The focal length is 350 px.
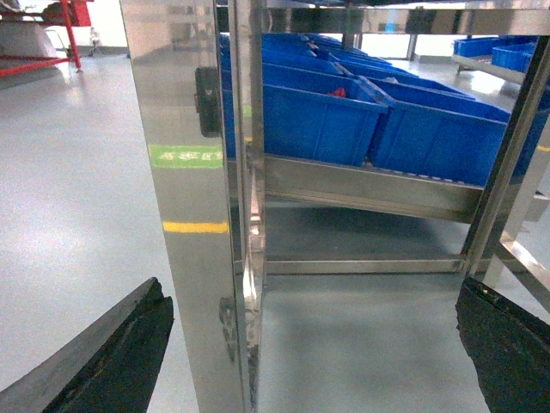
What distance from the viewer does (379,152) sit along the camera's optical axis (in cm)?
86.8

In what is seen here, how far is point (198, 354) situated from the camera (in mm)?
234

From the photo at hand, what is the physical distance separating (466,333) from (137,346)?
3.52 inches

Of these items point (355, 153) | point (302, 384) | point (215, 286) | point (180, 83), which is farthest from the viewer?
point (355, 153)

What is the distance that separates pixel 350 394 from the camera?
66.2 centimetres

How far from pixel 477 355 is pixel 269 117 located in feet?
2.508

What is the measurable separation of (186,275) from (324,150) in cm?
70.5

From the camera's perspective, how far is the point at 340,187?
33.79 inches

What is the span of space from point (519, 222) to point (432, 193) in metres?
0.197

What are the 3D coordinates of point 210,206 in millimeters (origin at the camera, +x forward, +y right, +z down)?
(177, -36, -4)

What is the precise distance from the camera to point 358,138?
844 mm

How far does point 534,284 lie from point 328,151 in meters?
0.519

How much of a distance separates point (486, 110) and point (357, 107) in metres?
0.595

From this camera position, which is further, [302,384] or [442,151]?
[442,151]

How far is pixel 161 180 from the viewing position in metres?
0.170

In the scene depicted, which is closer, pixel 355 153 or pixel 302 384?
pixel 302 384

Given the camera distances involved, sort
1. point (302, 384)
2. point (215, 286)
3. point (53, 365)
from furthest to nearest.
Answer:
point (302, 384), point (215, 286), point (53, 365)

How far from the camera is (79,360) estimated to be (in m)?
0.068

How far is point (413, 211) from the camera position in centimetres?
90.0

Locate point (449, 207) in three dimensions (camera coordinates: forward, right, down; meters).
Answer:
(0.900, 0.439, -0.018)

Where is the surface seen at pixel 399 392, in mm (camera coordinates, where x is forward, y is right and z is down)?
(668, 229, 346)

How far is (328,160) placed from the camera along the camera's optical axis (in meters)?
0.873

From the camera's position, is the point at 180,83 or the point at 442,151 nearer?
the point at 180,83
